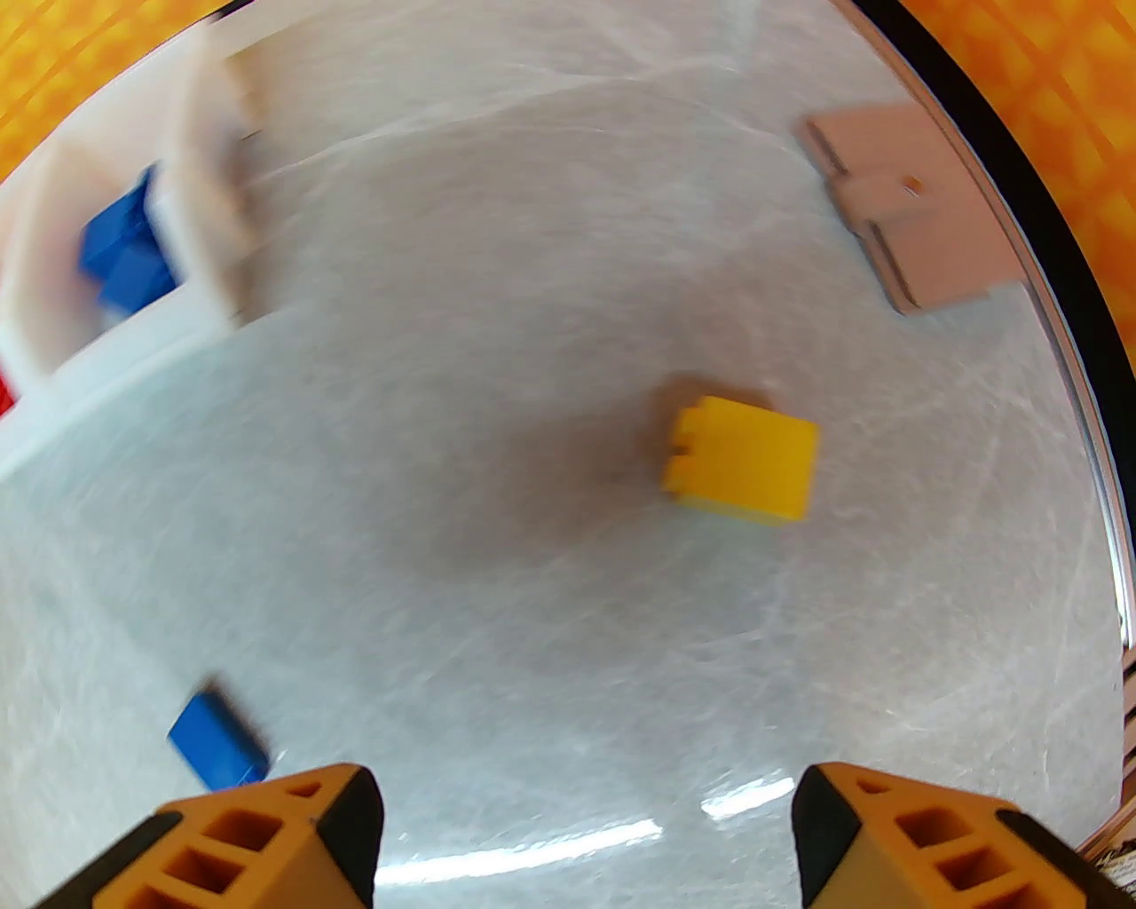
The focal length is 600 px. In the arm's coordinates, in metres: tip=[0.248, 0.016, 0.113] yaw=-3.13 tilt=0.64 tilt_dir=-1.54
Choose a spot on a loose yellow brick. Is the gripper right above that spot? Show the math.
Loose yellow brick: pixel (741, 470)
Spot straight below the gripper: (584, 682)
Error right in the image ≈ 0.048 m
Error up in the image ≈ 0.067 m
Image right, in the arm's axes = (cos(yaw), sin(yaw)) = (cos(-3.13), sin(-3.13)) = (-1.000, -0.012)
Image up, in the arm's axes = (-sin(yaw), cos(yaw)) = (0.012, -1.000)
Move = error right * image right + error up * image up = 0.048 * (-1.000, -0.012) + 0.067 * (0.012, -1.000) = (-0.047, -0.068) m
Goal = tip + move = (0.248, 0.016) + (-0.047, -0.068) = (0.201, -0.052) m
Length of the move = sqrt((-0.047)^2 + (-0.068)^2) = 0.083 m
Lined up (within 0.02 m)? 0.083 >= 0.02, so no
